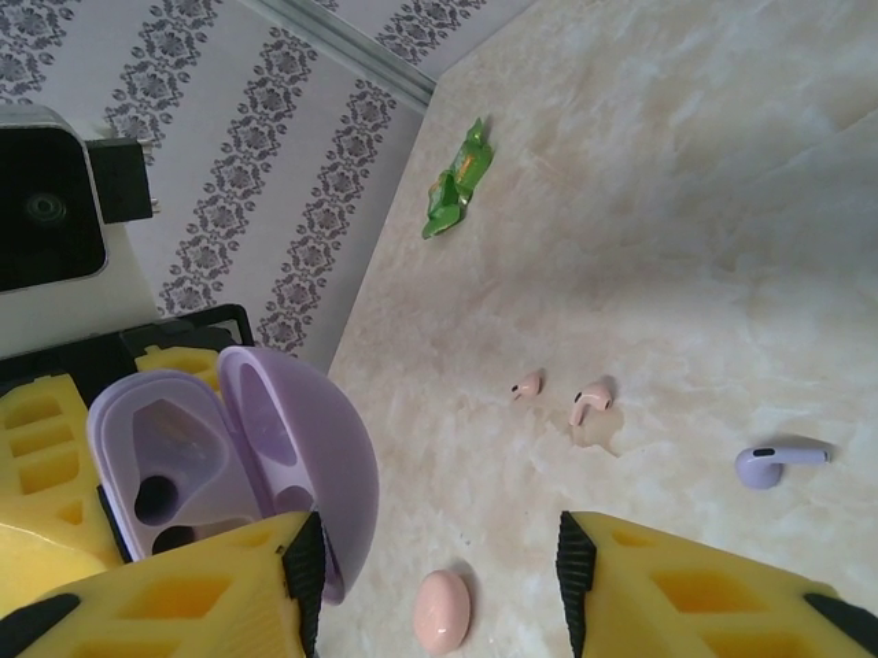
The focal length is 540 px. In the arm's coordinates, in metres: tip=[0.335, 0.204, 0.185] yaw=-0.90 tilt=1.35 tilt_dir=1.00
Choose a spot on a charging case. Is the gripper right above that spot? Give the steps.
Charging case: at (221, 454)
Going straight down, the gripper lands at: (442, 538)
Offset right in the picture ≈ -0.016 m
Offset up in the picture ≈ 0.012 m
Picture right, in the arm's axes = (cos(yaw), sin(yaw)) = (cos(-0.90), sin(-0.90)) = (0.622, -0.783)
Picture up, in the arm's axes = (-sin(yaw), cos(yaw)) = (0.783, 0.622)
Move = offset right × picture right + offset up × picture up = -0.016 × (0.622, -0.783) + 0.012 × (0.783, 0.622) = (-0.001, 0.020) m
Goal = tip + move = (0.335, 0.204) + (-0.001, 0.020) = (0.334, 0.224) m
Length of the move = √((-0.001)² + 0.020²) = 0.02002 m
Lined up (within 0.02 m)? 0.02002 ≥ 0.02, so no
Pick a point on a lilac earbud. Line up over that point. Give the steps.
Lilac earbud: at (775, 465)
Going straight down, the gripper lands at: (442, 538)
Offset right in the picture ≈ -0.008 m, after correcting for the viewing angle (in raw pixels, the point is right of the landing spot)
Offset up in the picture ≈ 0.065 m
Picture right, in the arm's axes = (cos(yaw), sin(yaw)) = (cos(-0.90), sin(-0.90)) = (0.622, -0.783)
Picture up, in the arm's axes = (-sin(yaw), cos(yaw)) = (0.783, 0.622)
Move = offset right × picture right + offset up × picture up = -0.008 × (0.622, -0.783) + 0.065 × (0.783, 0.622) = (0.046, 0.047) m
Goal = tip + move = (0.335, 0.204) + (0.046, 0.047) = (0.381, 0.251) m
Length of the move = √(0.046² + 0.047²) = 0.066 m
Lined up already (within 0.02 m)? 0.066 ≥ 0.02, so no
